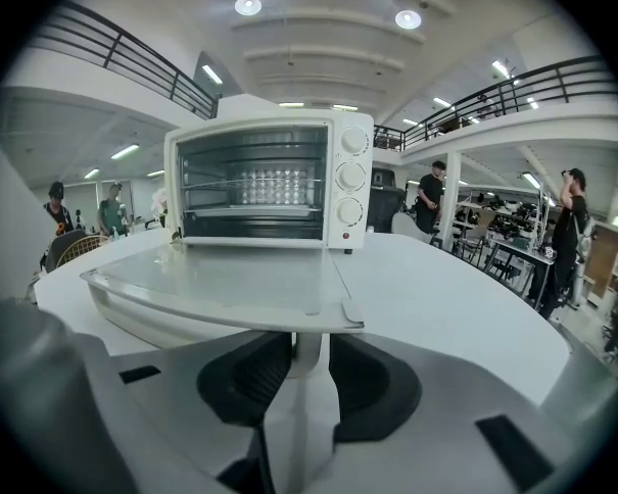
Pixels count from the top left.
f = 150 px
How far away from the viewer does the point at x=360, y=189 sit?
0.26 m from the camera.
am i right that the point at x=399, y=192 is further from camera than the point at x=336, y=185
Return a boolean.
True
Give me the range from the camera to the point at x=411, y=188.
Approximately 6.11 m.
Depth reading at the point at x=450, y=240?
3.07 m or so.
